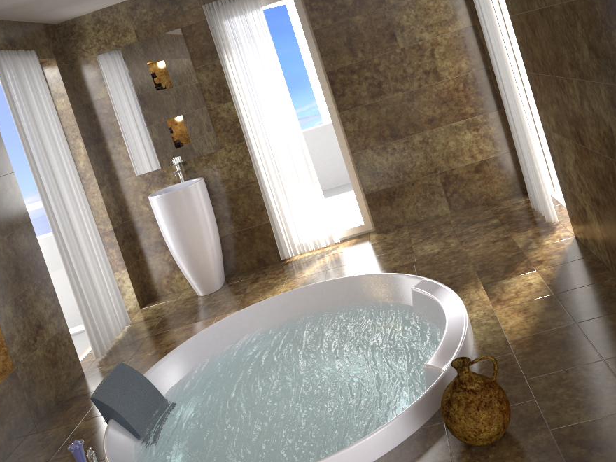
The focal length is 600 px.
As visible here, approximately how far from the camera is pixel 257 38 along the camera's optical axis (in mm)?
4776

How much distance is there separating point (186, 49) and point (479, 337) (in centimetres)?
335

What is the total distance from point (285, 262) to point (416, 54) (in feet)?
6.73

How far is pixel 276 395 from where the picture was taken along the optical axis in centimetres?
306

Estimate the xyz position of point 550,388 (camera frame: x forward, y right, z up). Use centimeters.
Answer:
(254, 96, -61)

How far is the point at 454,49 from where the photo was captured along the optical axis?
184 inches

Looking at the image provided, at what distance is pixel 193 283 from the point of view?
5.10 m

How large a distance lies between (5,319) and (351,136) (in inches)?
108

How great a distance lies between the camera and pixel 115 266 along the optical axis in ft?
17.3

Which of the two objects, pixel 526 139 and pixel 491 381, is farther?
pixel 526 139

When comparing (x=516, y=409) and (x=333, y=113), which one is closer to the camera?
(x=516, y=409)

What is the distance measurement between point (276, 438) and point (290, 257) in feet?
8.81

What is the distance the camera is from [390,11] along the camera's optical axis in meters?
4.62

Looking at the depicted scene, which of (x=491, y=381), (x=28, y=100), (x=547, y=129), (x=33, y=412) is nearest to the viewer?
(x=491, y=381)

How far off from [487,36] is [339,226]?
8.08 ft

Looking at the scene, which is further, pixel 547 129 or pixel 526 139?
pixel 526 139

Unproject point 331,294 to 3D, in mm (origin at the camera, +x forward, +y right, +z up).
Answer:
(3852, 145, -371)

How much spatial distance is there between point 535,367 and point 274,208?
288 centimetres

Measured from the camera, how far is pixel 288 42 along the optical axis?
66.3ft

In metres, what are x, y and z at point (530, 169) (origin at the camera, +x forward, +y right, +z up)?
(4.15, 1.54, 0.42)

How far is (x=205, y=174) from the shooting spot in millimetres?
5183

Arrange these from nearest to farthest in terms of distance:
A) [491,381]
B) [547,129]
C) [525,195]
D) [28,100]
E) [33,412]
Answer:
[491,381]
[547,129]
[33,412]
[28,100]
[525,195]

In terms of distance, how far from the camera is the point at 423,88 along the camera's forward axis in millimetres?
4781
